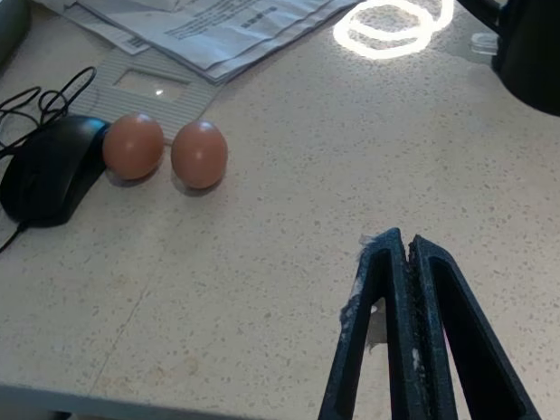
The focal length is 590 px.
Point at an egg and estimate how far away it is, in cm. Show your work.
Location: (200, 144)
Endpoints: (199, 120), (199, 188)
Size in the image = 188 − 120 = 68 px
Real size ≈ 5.4 cm
Depth = focal length × real size / size in the image = 590 × 5.4 / 68 = 46.9 cm
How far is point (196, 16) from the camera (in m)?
0.615
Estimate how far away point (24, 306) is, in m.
0.420
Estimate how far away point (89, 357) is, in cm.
39.4
